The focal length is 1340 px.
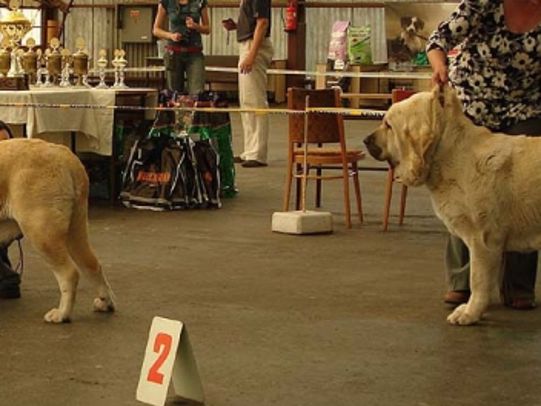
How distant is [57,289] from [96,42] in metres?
22.1

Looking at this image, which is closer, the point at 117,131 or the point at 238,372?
the point at 238,372

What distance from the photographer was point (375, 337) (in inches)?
204

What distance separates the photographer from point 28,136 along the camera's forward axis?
330 inches

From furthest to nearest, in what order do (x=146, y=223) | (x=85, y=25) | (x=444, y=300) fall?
(x=85, y=25) → (x=146, y=223) → (x=444, y=300)

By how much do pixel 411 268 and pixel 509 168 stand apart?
168 centimetres

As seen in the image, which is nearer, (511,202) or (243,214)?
(511,202)

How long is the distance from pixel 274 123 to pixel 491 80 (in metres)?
13.4

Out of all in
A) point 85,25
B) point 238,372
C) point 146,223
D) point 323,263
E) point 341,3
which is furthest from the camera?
point 85,25

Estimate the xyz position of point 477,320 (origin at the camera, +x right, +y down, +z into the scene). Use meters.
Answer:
(0.83, 0.47, 5.40)

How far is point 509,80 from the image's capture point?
5.68m

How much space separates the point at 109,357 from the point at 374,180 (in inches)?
262

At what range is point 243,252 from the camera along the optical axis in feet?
23.9

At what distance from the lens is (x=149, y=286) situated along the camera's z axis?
6.23 m

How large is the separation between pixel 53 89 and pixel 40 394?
5.02m

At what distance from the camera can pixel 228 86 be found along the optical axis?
944 inches

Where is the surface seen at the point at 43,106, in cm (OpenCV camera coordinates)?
(-144, -61, 848)

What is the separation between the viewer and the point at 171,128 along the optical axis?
9.29m

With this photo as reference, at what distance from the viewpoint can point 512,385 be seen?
4460 millimetres

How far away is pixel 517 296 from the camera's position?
19.0ft

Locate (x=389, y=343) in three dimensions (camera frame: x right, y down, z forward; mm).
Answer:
(448, 529, 5064)

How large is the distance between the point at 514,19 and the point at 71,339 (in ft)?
7.40

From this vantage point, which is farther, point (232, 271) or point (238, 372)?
point (232, 271)
